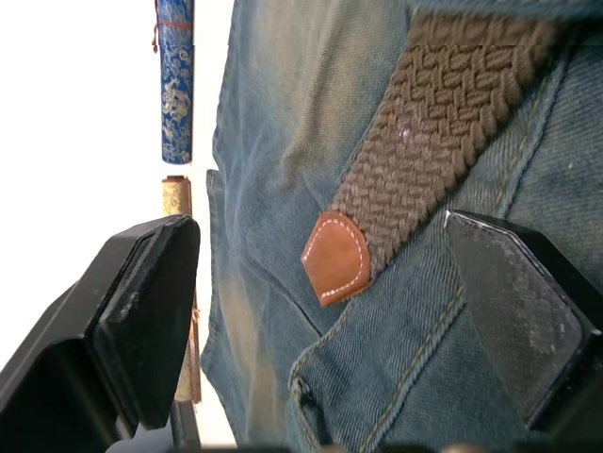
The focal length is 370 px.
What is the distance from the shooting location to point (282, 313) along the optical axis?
0.754ft

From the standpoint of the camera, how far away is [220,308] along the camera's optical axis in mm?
383

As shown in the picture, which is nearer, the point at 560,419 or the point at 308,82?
the point at 560,419

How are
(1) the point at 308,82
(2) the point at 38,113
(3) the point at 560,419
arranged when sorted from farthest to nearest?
(2) the point at 38,113 > (1) the point at 308,82 > (3) the point at 560,419

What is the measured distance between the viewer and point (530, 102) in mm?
91

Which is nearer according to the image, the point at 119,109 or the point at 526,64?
the point at 526,64

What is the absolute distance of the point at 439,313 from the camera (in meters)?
0.106

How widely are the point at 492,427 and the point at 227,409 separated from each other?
0.349 metres

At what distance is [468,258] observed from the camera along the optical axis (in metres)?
0.088

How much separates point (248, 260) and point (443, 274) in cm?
18.9

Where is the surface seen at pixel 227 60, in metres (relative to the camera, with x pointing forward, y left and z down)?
(0.350, 0.069, -0.155)

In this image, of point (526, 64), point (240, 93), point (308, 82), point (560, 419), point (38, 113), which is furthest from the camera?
point (38, 113)

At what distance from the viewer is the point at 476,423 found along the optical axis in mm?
97

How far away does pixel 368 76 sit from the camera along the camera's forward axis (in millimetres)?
152

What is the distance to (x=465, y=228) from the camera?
0.088 metres

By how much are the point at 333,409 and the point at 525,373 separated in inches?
3.56

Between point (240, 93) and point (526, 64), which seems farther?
point (240, 93)

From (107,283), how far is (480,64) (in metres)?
0.102

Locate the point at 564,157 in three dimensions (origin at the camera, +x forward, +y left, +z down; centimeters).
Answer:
(8.6, -6.2, -1.6)

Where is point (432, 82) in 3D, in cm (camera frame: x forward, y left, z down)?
(11.1, -4.0, -4.3)

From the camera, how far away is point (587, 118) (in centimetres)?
8.4

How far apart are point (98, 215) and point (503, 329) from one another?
2.340 feet

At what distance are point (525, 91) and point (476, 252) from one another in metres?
0.043
